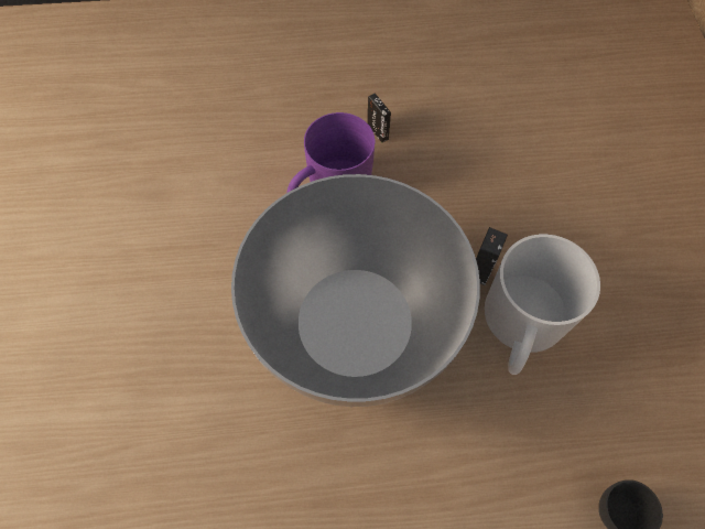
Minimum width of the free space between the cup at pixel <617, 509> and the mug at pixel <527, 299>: 4.9 inches
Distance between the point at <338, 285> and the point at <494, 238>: 6.8 inches
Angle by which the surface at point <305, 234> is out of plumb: 26°
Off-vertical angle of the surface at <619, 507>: 90°
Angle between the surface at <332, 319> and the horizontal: 0°
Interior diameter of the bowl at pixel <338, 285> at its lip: 8.6 inches
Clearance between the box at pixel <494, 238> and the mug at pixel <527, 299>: 0.2 inches
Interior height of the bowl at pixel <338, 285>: 4.3 inches
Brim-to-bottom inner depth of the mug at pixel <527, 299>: 3.4 inches
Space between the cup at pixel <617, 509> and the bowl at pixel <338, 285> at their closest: 7.1 inches
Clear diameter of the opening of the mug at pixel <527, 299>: 3.5 inches
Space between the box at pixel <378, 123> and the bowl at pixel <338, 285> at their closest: 5.2 inches
